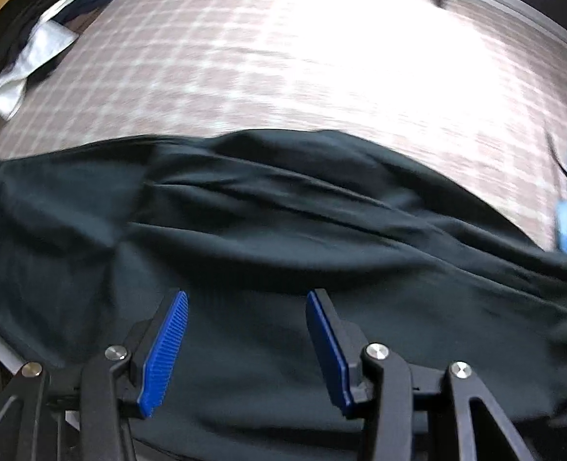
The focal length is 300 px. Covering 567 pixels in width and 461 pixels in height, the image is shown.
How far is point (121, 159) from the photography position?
0.23m

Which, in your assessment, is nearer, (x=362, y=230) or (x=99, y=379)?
(x=99, y=379)

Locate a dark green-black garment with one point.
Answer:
(245,234)

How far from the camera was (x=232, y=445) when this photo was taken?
15.2cm

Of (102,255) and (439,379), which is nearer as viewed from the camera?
(439,379)

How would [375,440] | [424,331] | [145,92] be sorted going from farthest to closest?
[145,92], [424,331], [375,440]

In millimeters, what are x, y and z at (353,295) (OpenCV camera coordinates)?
(42, 39, 175)

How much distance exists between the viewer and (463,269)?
0.17 meters

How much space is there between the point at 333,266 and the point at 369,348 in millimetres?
102

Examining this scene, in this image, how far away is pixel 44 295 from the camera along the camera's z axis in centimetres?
19.3

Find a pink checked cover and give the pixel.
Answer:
[269,54]

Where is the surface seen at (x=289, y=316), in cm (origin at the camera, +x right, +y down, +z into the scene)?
(0.4, 5.2, 17.6)

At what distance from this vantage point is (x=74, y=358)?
0.18 metres

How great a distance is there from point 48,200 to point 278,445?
0.930 ft

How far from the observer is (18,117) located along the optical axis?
0.910ft

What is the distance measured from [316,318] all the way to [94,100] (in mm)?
335

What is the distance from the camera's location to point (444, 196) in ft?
0.63

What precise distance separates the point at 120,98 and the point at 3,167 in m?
0.18

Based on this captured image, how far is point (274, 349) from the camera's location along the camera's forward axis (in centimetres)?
17.3
